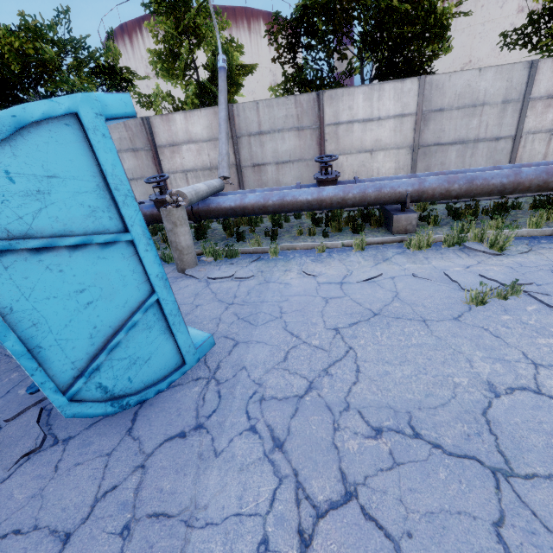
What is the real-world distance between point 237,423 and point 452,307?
10.8ft

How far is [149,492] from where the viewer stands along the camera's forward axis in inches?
84.4

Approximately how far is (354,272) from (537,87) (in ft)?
27.4

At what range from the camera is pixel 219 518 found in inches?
76.3

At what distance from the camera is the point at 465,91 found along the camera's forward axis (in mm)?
8047

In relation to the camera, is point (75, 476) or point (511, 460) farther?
point (75, 476)

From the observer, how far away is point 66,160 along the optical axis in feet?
6.75

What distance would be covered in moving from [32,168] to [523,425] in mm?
4244

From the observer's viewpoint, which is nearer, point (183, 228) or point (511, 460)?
point (511, 460)

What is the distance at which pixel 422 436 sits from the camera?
7.57 feet

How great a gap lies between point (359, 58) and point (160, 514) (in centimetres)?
1623

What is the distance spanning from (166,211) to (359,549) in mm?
5673

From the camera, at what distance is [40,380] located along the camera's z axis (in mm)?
2074

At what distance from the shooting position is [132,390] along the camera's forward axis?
2.78 metres

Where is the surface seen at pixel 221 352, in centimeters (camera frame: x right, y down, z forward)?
(-71, 98, 358)

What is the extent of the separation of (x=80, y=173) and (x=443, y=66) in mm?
82259

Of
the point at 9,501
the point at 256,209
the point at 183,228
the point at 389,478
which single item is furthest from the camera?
the point at 256,209

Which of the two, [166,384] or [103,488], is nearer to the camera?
[103,488]

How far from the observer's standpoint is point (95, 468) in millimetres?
2357

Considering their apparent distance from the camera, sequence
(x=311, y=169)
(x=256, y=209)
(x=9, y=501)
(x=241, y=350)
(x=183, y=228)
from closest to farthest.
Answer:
(x=9, y=501), (x=241, y=350), (x=183, y=228), (x=256, y=209), (x=311, y=169)

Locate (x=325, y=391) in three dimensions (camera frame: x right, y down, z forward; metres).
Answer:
(0.50, 1.18, 2.83)

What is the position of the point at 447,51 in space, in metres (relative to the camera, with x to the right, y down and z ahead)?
(7.35, -9.69, 11.91)

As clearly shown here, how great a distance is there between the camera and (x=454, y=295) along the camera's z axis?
13.7ft
